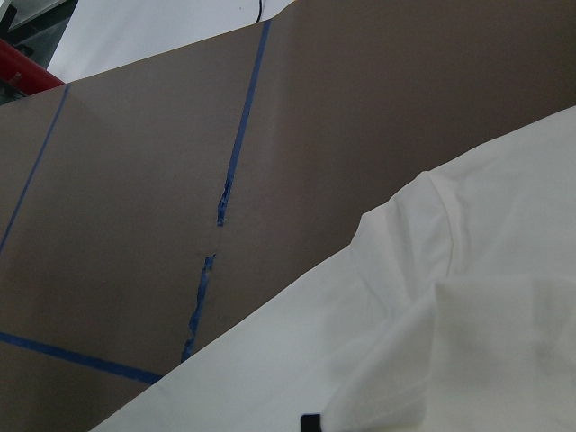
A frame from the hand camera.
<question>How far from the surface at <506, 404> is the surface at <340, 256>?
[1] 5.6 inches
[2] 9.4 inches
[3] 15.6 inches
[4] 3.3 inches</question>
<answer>[1] 5.6 inches</answer>
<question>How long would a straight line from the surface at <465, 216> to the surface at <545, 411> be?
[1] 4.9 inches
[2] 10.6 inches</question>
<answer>[1] 4.9 inches</answer>
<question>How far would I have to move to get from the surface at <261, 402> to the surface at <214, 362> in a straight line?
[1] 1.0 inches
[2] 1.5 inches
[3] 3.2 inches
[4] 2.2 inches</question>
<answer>[4] 2.2 inches</answer>
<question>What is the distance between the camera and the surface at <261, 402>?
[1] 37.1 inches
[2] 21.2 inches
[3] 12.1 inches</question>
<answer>[3] 12.1 inches</answer>
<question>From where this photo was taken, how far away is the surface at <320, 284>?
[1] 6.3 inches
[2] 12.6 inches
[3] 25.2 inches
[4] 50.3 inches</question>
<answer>[2] 12.6 inches</answer>
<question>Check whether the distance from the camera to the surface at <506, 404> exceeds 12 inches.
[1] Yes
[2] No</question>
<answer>[2] No</answer>
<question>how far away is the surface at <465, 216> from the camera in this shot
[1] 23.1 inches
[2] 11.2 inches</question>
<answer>[2] 11.2 inches</answer>
